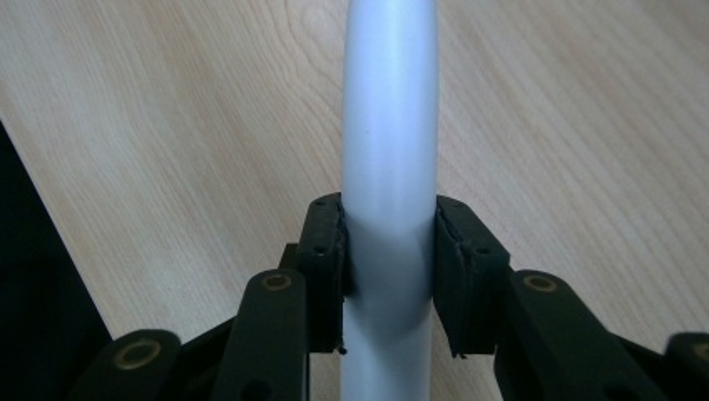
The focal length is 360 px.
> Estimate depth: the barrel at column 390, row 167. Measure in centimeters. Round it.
I'd estimate 9 centimeters.
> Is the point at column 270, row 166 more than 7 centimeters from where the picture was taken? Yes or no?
Yes
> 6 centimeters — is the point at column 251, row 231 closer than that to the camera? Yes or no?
No
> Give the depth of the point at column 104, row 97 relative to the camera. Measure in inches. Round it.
Estimated at 6 inches.
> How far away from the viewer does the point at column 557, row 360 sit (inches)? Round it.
Somewhere near 2 inches.
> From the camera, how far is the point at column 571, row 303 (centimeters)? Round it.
Roughly 6 centimeters from the viewpoint.
